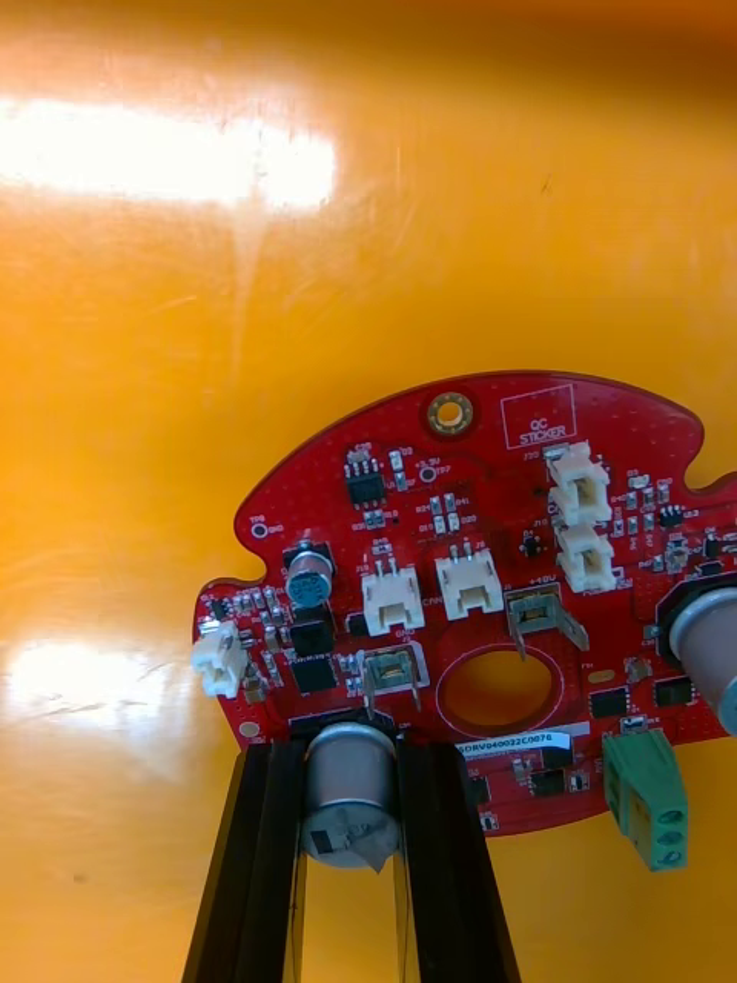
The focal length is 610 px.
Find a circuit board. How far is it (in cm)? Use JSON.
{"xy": [384, 555], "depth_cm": 9.8}
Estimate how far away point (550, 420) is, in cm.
9.0
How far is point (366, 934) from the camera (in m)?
0.143
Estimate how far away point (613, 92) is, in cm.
9.2
